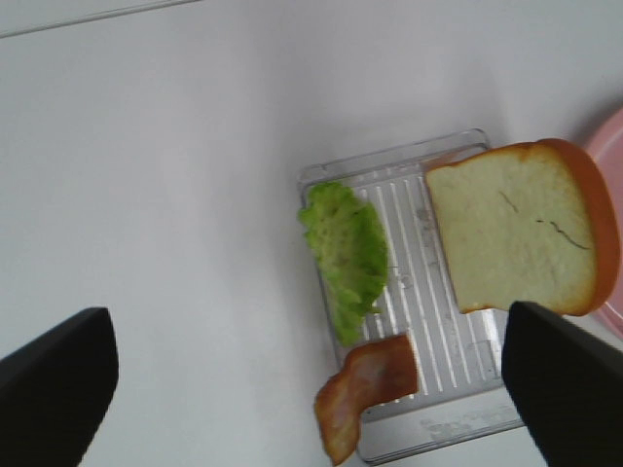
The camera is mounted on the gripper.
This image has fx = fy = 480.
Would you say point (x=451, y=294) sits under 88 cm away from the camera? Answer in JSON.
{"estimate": true}
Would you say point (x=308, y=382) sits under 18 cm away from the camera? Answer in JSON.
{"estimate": false}
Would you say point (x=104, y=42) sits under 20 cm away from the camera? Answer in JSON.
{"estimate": false}
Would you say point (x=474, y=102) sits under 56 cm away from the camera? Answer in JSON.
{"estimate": true}
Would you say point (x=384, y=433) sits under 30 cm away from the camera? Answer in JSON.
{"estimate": false}
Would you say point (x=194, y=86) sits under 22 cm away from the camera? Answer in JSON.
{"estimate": false}
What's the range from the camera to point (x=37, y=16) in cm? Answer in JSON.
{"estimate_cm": 36.6}
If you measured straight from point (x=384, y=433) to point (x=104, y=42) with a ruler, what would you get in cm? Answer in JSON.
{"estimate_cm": 36.1}
